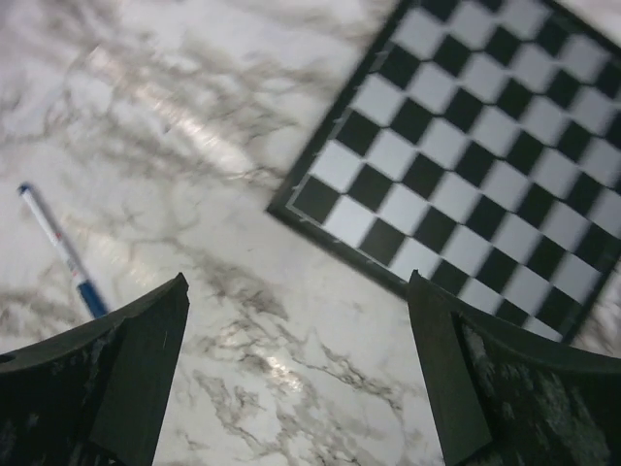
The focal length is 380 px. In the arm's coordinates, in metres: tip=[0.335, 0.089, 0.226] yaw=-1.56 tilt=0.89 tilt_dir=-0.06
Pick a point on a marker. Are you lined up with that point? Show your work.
Marker: at (87, 290)
Where the gripper would land, going straight down: (286, 260)
Offset right in the picture ≈ -0.179 m
Offset up in the picture ≈ -0.025 m
Picture right, in the arm's axes = (cos(yaw), sin(yaw)) = (cos(-1.56), sin(-1.56)) = (0.011, -1.000)
Picture up, in the arm's axes = (-sin(yaw), cos(yaw)) = (1.000, 0.011)
Move = offset right · picture right + offset up · picture up = -0.179 · (0.011, -1.000) + (-0.025) · (1.000, 0.011) = (-0.027, 0.179) m
Goal = tip + move = (0.335, 0.089) + (-0.027, 0.179) = (0.308, 0.268) m
Length of the move = √((-0.027)² + 0.179²) = 0.181 m
Lined up (within 0.02 m)? 0.181 ≥ 0.02, so no
